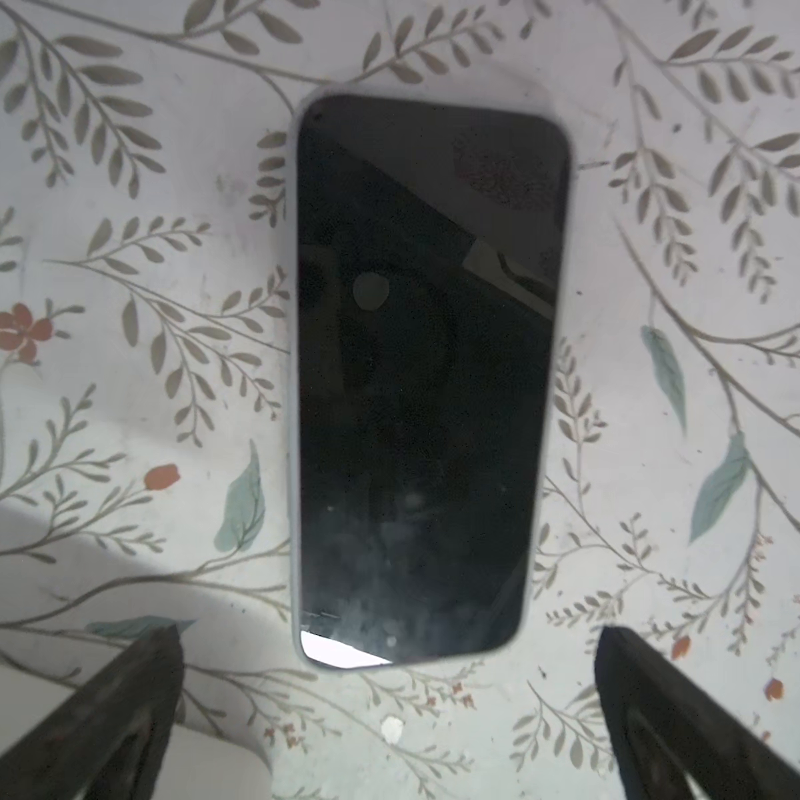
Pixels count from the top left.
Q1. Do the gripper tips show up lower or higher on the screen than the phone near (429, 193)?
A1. The gripper tips are lower in the shot.

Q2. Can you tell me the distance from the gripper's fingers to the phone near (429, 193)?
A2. Around 96 millimeters, I'd say.

